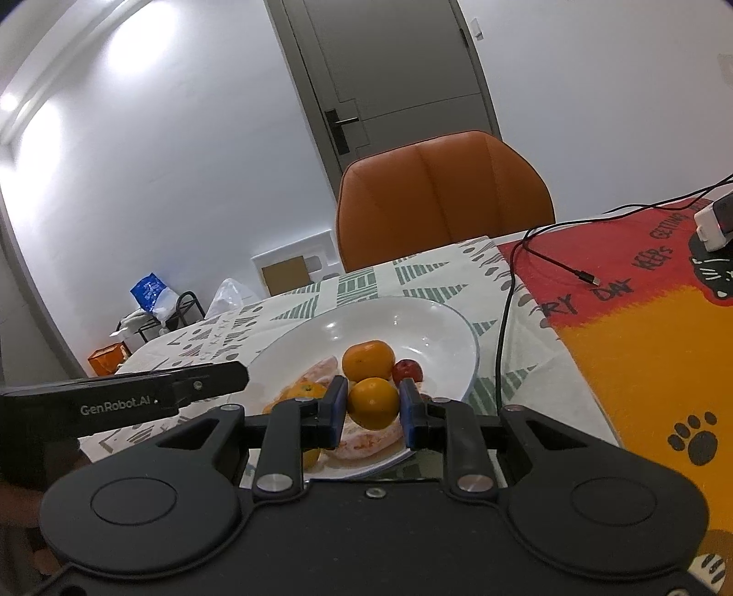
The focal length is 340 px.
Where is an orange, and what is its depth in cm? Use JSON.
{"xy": [373, 403], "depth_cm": 11.9}
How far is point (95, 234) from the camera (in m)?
1.666
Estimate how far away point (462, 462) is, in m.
0.064
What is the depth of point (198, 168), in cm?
155.3
